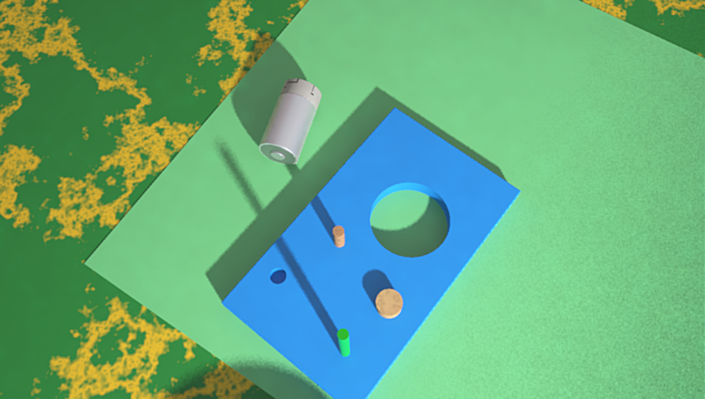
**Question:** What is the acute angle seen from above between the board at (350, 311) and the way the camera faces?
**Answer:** approximately 39°

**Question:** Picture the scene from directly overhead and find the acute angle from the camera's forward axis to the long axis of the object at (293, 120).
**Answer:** approximately 17°

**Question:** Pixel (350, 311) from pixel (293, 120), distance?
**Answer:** approximately 5 inches

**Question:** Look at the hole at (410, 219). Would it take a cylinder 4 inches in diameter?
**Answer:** no

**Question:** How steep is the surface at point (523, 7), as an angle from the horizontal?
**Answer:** approximately 0°

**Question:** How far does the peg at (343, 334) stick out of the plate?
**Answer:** approximately 2 inches

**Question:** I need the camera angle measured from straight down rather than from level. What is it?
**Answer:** approximately 23°

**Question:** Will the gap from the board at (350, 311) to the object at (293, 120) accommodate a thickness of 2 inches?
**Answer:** no

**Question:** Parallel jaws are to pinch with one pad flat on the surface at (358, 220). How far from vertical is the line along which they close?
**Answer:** approximately 0°

